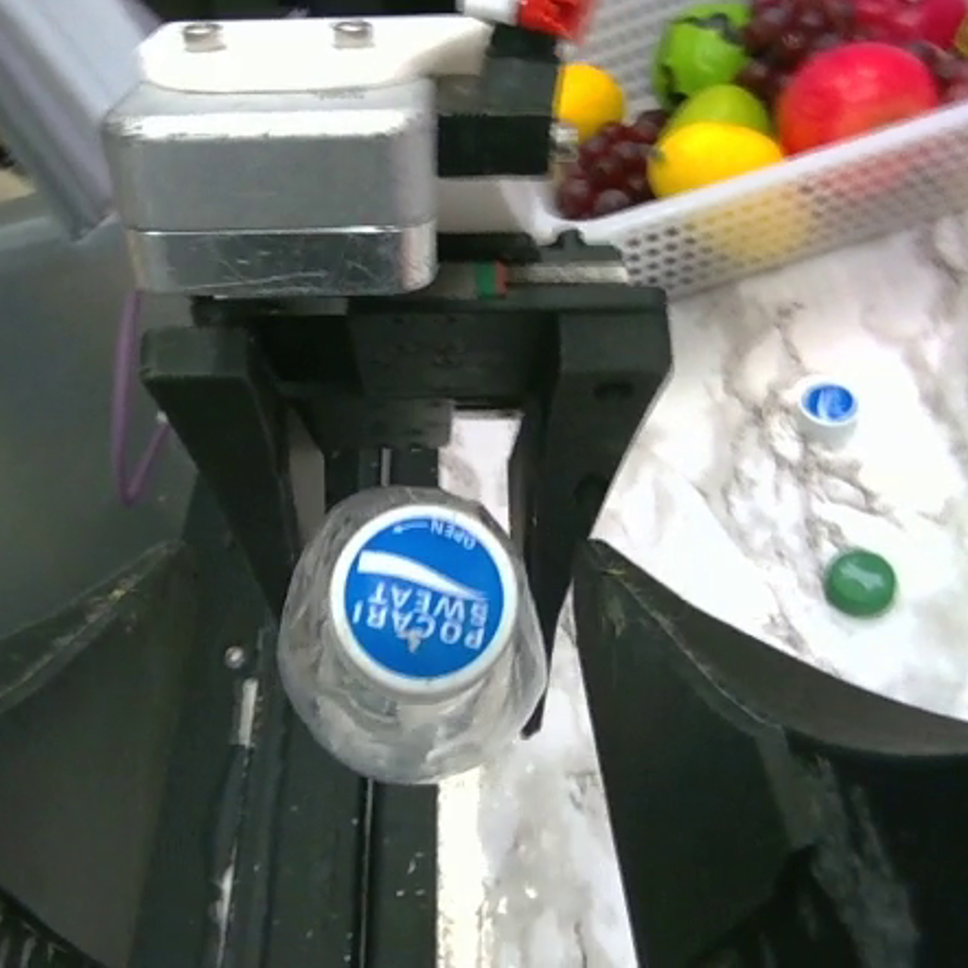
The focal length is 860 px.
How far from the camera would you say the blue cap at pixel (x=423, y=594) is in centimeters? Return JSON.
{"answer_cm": 13.0}
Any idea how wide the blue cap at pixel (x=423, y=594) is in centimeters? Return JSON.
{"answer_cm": 2.8}
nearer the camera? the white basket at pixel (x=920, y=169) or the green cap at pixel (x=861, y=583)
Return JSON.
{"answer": "green cap"}
